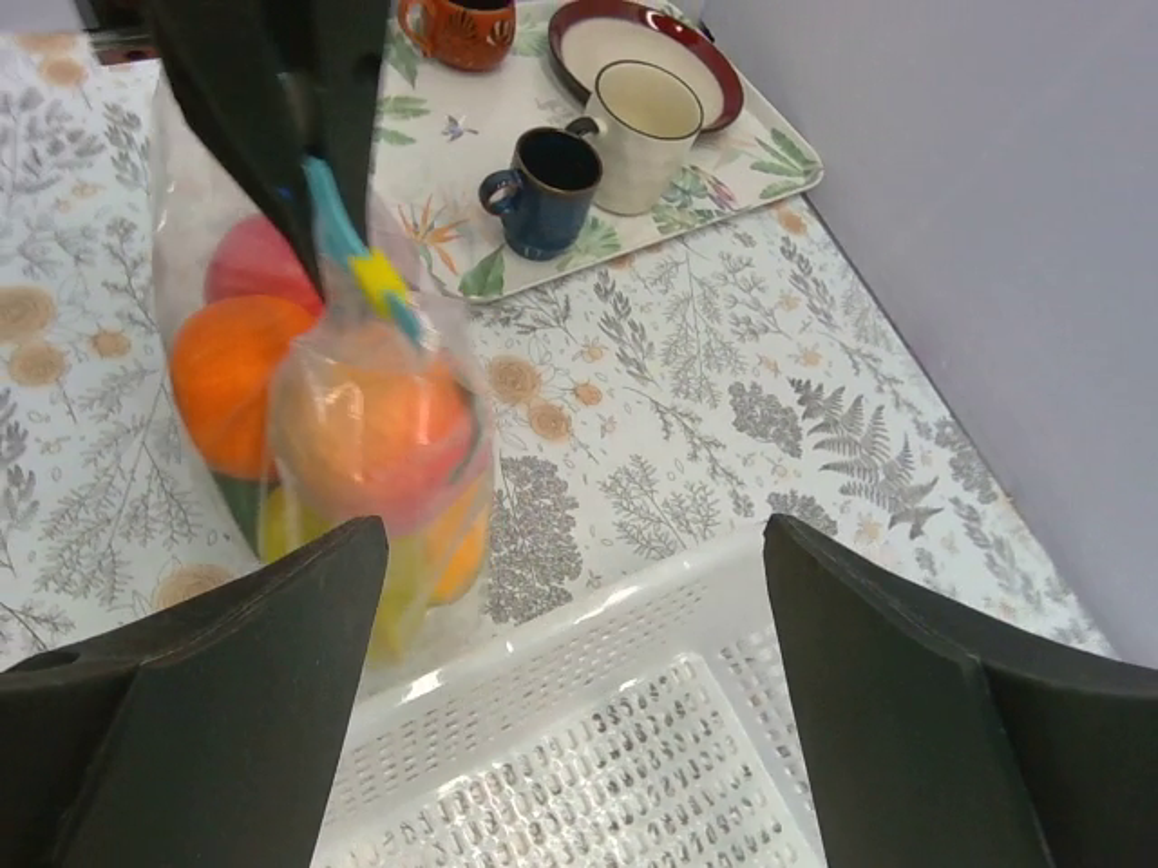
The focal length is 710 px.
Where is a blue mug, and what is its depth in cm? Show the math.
Pixel: (540, 198)
Opposite edges: (506, 238), (585, 143)
Apparent size = √((585 − 506)² + (238 − 143)²) = 124 px
Actual size ≈ 8.9 cm
Depth = focal length × actual size / apparent size = 710 × 8.9 / 124 = 51.0 cm
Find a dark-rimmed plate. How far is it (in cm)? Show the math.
Pixel: (592, 35)
Opposite edges: (548, 38), (740, 83)
Apparent size = √((740 − 548)² + (83 − 38)²) = 197 px
Actual size ≈ 20.2 cm
Depth = focal length × actual size / apparent size = 710 × 20.2 / 197 = 72.8 cm
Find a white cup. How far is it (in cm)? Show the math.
Pixel: (641, 122)
Opposite edges: (584, 110), (679, 165)
Apparent size = √((679 − 584)² + (165 − 110)²) = 110 px
Actual size ≈ 8.5 cm
Depth = focal length × actual size / apparent size = 710 × 8.5 / 110 = 54.9 cm
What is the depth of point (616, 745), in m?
0.402
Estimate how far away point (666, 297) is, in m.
0.582
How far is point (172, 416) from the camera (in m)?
0.419
